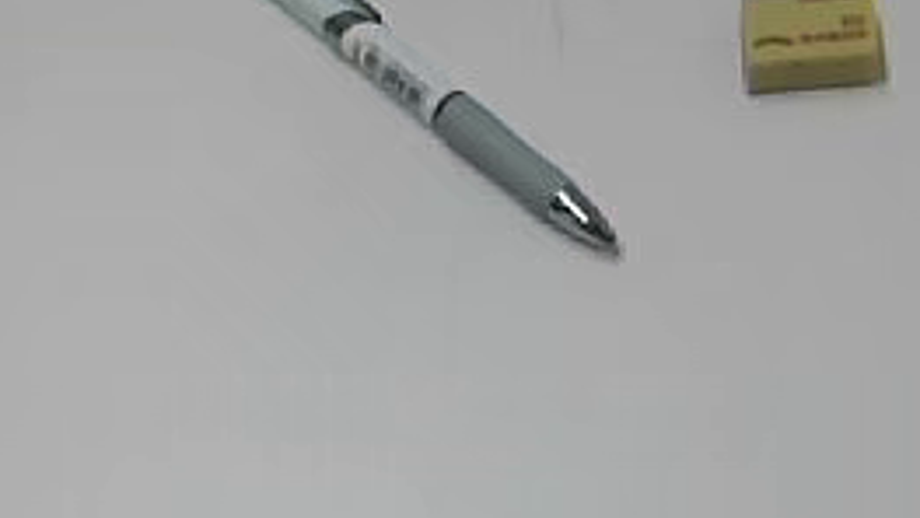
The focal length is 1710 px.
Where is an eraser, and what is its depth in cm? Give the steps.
Position in the image: (816, 36)
Edge pixels: (742, 46), (881, 34)
Span in pixels = √((881 - 742)² + (46 - 34)²) = 140 px
Real span ≈ 3.3 cm
Distance from the camera = focal length · real span / span in pixels = 1710 · 3.3 / 140 = 40.3 cm
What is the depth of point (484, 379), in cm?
38.0
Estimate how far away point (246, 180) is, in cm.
40.7
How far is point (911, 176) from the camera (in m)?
0.399
